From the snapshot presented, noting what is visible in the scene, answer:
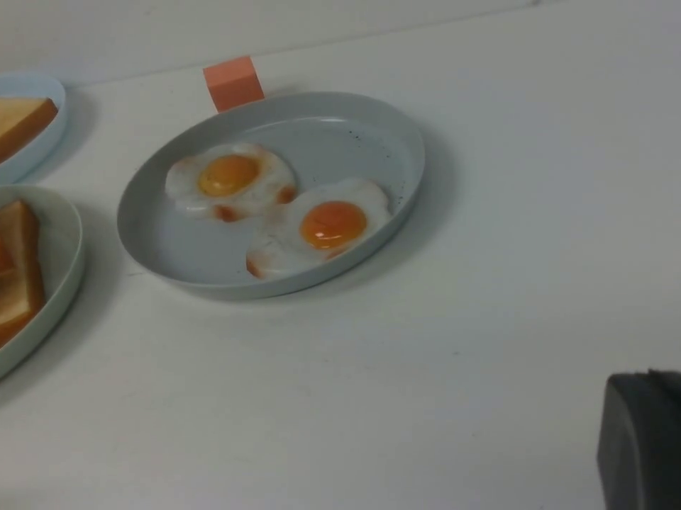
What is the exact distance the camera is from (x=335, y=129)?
44.4 centimetres

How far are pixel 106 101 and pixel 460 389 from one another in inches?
16.34

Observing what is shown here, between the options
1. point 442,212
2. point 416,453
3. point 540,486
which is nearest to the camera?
point 540,486

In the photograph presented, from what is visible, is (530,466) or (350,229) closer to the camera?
(530,466)

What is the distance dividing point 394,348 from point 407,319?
0.058 feet

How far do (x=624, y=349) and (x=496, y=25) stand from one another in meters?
0.330

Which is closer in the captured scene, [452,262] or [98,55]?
[452,262]

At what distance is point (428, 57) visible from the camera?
1.634 ft

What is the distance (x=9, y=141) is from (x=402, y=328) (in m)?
0.363

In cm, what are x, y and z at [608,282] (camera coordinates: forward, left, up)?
(29.9, -12.8, -1.3)

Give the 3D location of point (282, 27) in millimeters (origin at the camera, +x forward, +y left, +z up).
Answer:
(549, 48, 191)

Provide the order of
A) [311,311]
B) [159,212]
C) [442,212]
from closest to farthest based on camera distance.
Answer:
[311,311] → [442,212] → [159,212]

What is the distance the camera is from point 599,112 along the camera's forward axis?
1.309 feet

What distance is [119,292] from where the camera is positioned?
372mm

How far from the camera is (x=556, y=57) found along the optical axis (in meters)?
0.458

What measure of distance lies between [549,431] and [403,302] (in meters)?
0.098

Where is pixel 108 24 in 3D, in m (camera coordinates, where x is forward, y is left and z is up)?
(0.552, 0.189, 0.190)

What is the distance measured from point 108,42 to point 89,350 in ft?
1.063

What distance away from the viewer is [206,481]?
272 millimetres

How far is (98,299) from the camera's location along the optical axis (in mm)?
371

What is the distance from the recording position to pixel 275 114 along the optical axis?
1.506ft

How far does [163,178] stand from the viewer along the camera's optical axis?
1.406 ft

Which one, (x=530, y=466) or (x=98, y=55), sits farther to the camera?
(x=98, y=55)
